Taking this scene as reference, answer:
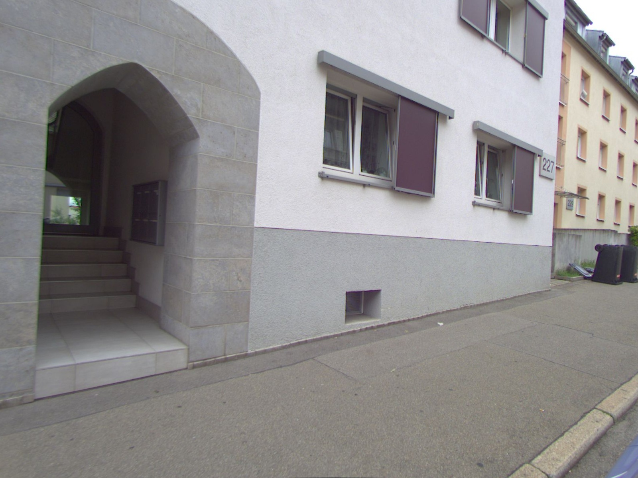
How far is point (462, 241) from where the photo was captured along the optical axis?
6.56 metres

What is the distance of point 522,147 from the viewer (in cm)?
752

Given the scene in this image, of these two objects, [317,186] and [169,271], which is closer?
[169,271]

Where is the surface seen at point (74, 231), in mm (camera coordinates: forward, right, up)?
(7181, -4297, 126)

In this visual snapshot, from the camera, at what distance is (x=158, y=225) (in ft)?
14.6

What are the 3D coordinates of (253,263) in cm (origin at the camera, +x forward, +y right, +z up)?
(413, -68, -24)

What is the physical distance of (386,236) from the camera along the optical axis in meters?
5.40

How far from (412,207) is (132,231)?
12.7 ft

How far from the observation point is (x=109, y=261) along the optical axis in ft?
19.8

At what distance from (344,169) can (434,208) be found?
170 cm

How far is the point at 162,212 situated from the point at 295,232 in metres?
1.50

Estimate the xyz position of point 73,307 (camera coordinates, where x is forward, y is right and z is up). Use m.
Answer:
(5.02, -3.00, -0.81)

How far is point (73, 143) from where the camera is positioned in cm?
947

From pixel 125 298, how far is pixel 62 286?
2.44ft

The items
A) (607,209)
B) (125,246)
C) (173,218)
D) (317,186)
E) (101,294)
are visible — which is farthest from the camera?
(607,209)

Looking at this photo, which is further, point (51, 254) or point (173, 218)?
point (51, 254)

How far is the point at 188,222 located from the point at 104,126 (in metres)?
4.51

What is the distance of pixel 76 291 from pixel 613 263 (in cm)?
1217

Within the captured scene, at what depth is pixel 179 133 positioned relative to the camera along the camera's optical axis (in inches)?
157

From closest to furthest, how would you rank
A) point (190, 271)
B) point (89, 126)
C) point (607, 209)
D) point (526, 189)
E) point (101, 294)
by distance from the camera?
point (190, 271), point (101, 294), point (89, 126), point (526, 189), point (607, 209)

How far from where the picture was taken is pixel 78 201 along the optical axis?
23.6 ft

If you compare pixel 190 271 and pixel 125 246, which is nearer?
pixel 190 271

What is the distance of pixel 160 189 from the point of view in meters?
4.48
